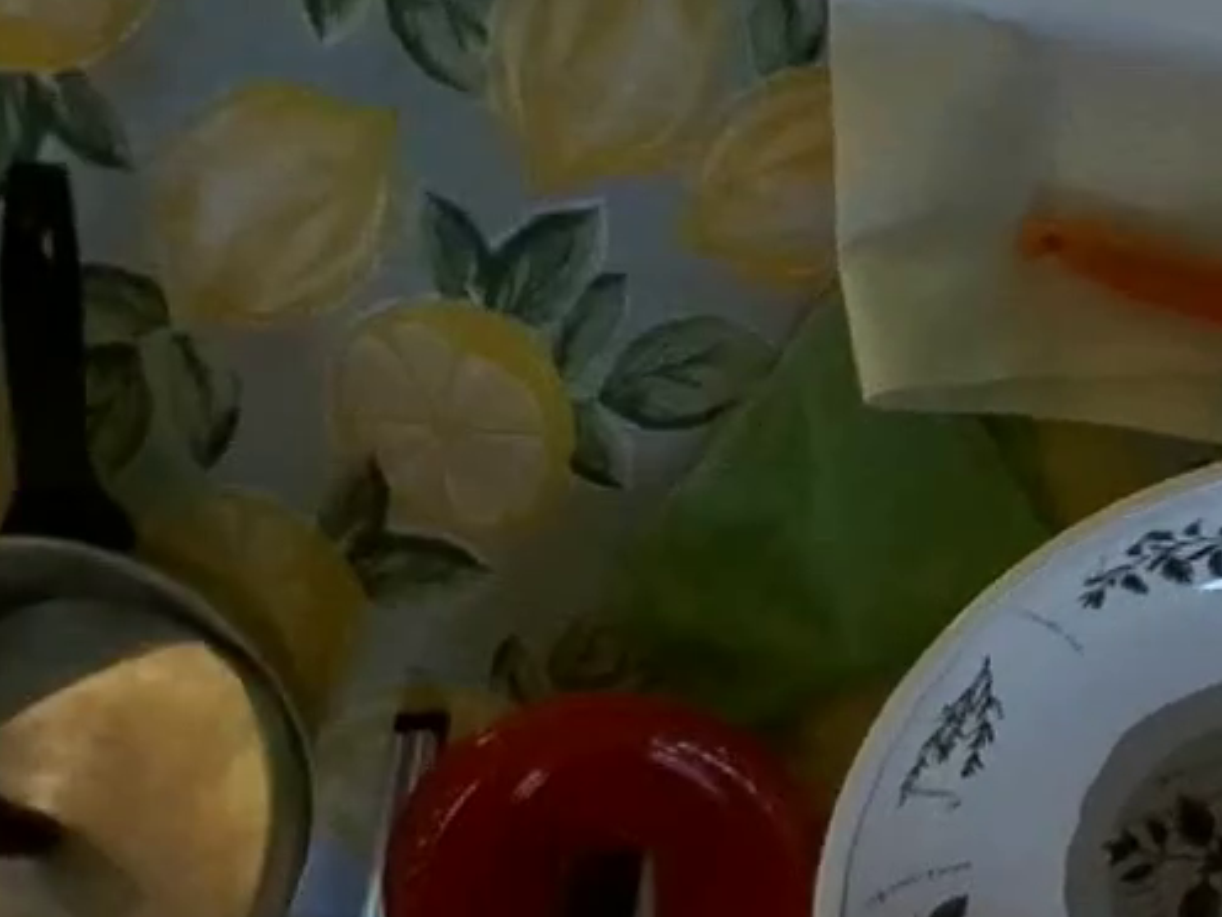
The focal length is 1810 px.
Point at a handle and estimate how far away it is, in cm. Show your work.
Location: (57, 511)
Endpoints: (61, 172), (69, 540)
Span in pixels = sqrt((69 - 61)^2 + (540 - 172)^2) = 368 px
Real span: about 10.7 cm
Depth = focal length * real span / span in pixels = 1810 * 10.7 / 368 = 52.6 cm
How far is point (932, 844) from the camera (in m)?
0.620
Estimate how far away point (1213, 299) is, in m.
0.573
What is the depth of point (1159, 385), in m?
0.582
